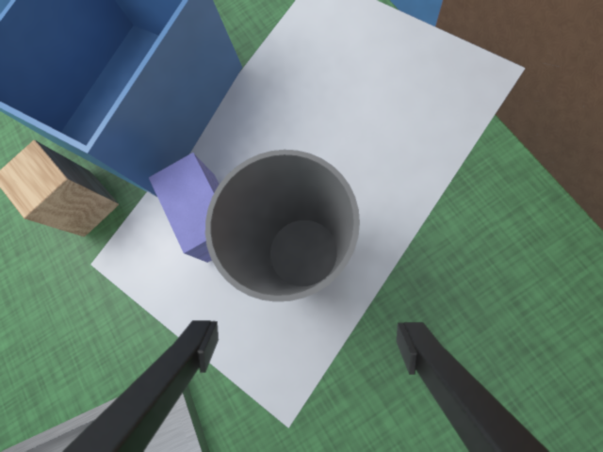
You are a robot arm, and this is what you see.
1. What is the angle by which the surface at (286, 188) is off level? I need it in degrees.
83
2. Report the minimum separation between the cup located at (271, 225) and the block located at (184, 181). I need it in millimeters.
12
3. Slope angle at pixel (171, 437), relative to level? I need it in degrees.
0
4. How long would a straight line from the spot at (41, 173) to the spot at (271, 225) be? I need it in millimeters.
163
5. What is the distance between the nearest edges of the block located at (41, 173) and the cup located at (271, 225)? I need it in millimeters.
126
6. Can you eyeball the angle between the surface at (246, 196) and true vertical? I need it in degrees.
7
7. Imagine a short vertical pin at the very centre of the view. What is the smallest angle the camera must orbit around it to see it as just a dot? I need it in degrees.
16
